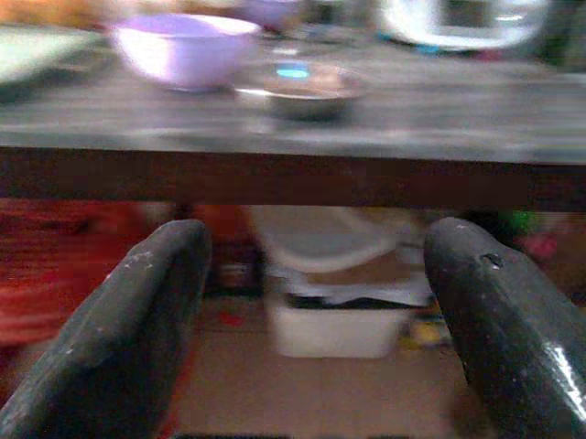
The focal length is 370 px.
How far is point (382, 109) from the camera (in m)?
0.392
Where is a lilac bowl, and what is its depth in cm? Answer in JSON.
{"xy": [181, 50], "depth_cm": 34.9}
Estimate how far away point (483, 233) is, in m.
0.086
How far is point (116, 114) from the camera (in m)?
0.349
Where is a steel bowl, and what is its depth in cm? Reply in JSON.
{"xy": [324, 86], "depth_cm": 39.9}
